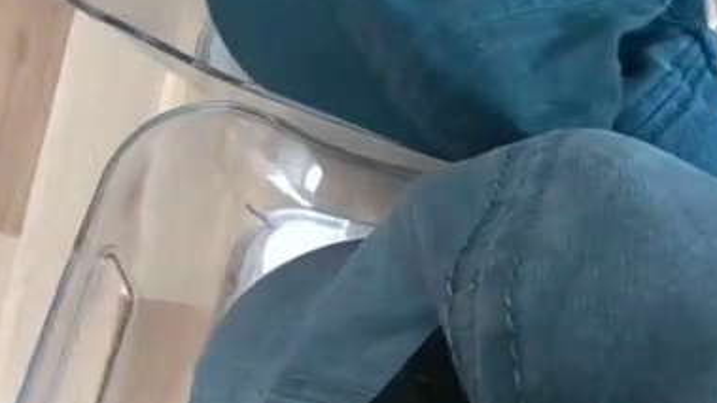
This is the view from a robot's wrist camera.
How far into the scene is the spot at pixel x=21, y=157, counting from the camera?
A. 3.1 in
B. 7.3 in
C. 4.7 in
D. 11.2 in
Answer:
D
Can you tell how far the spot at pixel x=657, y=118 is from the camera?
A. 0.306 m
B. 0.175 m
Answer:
B
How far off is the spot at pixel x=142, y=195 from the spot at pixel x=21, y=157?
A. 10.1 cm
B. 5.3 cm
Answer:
B
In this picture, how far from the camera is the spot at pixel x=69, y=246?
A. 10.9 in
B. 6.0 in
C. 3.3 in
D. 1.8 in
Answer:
A
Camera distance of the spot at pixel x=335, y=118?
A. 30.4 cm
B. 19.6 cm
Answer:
B
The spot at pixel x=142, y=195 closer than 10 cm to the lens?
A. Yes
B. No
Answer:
B
